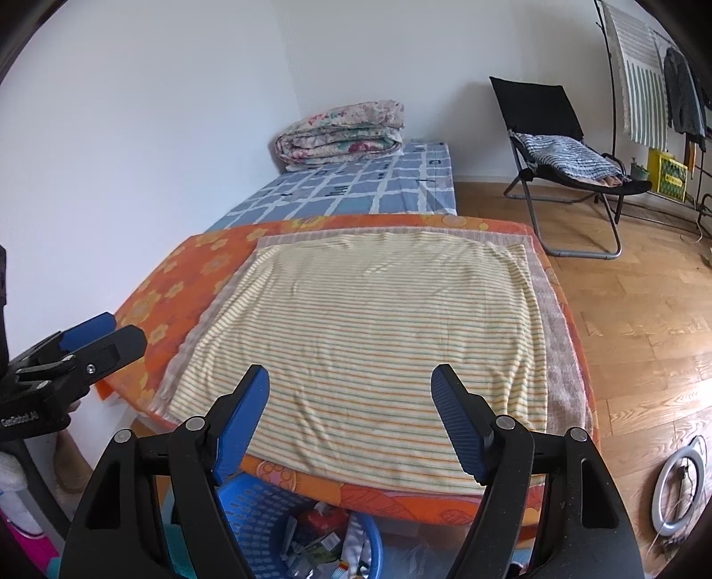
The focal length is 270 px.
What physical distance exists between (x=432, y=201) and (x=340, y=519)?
32.38 inches

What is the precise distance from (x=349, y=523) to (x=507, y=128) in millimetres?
1719

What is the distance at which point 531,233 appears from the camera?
548 mm

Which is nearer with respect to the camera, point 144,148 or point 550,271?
point 550,271

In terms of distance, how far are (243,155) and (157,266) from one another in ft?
2.432

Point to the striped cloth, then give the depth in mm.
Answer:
(378, 321), 402 mm

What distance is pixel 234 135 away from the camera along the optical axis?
1125 mm

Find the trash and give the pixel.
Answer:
(320, 535)

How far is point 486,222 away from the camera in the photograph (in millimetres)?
604

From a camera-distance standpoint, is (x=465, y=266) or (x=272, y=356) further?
(x=465, y=266)

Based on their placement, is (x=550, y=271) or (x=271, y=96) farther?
(x=271, y=96)

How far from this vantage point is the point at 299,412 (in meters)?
0.313

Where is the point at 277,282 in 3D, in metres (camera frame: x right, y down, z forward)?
(-0.145, -0.027, 0.527)

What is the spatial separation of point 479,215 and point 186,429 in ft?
4.858

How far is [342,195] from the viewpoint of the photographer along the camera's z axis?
944 mm

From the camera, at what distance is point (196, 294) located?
0.593 m

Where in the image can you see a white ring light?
[680, 485]

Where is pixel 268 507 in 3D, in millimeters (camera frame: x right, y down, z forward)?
(-143, 368, 355)

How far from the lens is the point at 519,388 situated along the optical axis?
27.0cm

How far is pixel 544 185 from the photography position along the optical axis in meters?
1.457
